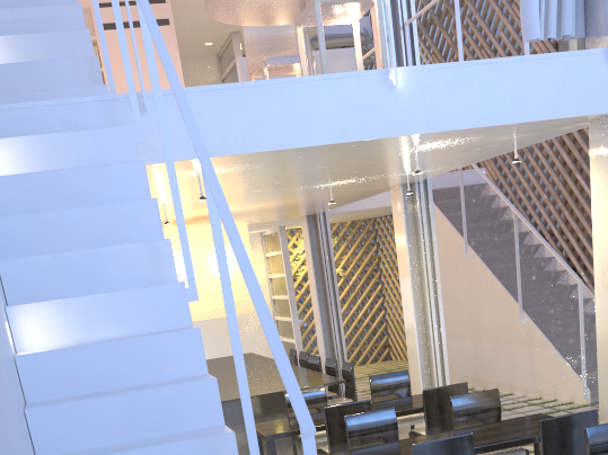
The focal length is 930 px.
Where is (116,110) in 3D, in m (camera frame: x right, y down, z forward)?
(-0.46, -0.26, 2.62)

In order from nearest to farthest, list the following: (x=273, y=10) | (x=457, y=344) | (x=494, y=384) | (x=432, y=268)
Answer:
(x=273, y=10), (x=432, y=268), (x=494, y=384), (x=457, y=344)

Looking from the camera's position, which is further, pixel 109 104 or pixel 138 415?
pixel 109 104

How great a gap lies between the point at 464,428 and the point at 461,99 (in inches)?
42.6

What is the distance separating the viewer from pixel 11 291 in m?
2.10

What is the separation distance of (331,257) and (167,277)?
4434 mm

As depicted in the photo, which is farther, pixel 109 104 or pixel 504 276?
pixel 504 276

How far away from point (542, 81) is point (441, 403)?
1.31 meters

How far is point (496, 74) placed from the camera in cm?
288

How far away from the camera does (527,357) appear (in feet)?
18.6

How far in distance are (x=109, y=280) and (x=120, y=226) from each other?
0.54ft

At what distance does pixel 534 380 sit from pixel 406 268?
138cm

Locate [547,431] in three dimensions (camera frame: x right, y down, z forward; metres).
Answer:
(0.72, 0.57, 2.74)

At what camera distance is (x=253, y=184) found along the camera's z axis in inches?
144

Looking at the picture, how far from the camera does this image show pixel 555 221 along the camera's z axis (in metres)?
6.41

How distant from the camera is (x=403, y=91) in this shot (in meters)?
2.81

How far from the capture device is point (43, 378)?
188cm

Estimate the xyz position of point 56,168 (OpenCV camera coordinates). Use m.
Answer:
(-0.59, -0.12, 2.47)

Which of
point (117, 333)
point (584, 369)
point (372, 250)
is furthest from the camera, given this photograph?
point (372, 250)

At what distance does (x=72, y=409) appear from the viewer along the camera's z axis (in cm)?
178

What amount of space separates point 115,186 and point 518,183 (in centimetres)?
480

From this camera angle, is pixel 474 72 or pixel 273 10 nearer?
pixel 474 72

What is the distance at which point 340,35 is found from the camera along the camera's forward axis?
8.56 meters
